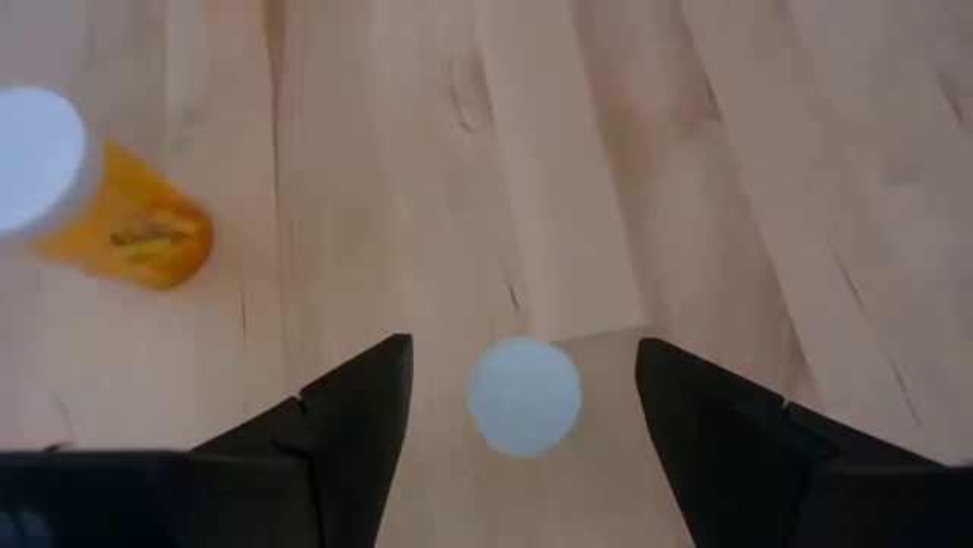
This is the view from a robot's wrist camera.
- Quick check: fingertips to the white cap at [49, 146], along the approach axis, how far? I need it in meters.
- 0.037 meters
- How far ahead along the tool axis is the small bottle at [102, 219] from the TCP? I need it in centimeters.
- 4.2 centimeters
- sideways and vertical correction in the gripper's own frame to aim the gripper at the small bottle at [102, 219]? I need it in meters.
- Left: 0.123 meters and up: 0.023 meters
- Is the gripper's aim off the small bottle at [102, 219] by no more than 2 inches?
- No
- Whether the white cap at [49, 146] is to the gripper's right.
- No
